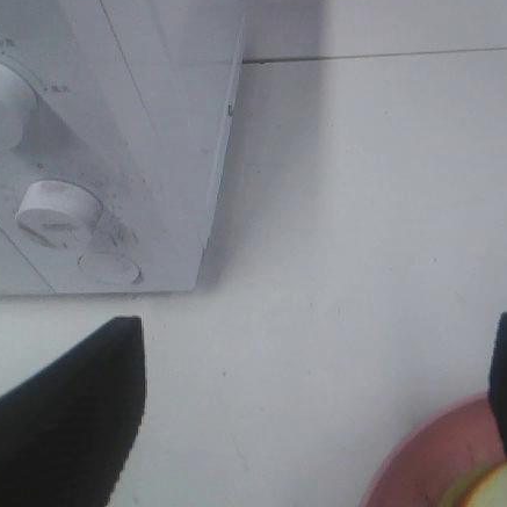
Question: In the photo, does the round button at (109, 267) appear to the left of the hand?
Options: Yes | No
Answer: Yes

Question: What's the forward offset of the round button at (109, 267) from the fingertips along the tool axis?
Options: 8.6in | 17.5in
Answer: 8.6in

